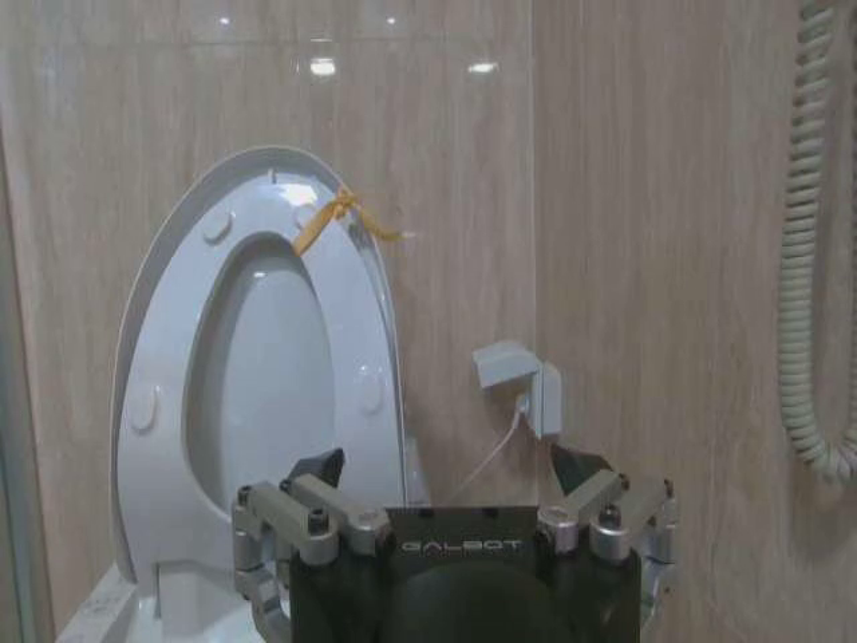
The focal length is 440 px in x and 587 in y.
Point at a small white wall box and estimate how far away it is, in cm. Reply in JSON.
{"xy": [501, 362], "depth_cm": 81.8}
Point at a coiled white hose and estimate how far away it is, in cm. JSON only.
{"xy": [834, 461], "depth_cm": 27.3}
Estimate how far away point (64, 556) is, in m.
0.905
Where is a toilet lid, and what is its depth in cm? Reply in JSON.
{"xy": [257, 365], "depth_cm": 62.6}
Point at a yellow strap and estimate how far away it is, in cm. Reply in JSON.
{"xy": [346, 201], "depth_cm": 60.6}
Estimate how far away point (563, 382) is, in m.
0.801
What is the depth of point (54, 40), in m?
0.818
